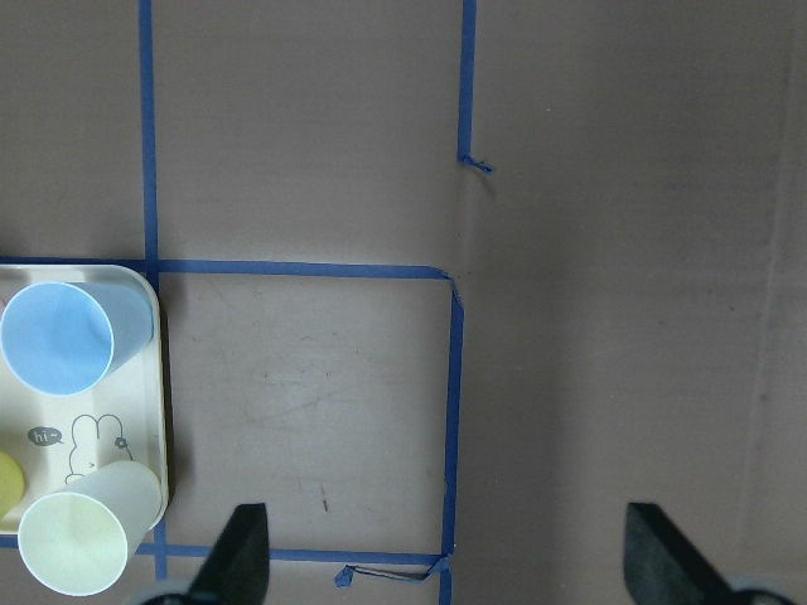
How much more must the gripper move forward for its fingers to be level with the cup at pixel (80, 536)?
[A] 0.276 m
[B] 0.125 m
A
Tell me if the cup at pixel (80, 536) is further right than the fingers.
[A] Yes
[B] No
B
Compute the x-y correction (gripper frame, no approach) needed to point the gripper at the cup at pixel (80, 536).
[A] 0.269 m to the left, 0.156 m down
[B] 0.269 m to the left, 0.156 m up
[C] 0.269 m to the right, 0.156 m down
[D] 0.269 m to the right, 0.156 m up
A
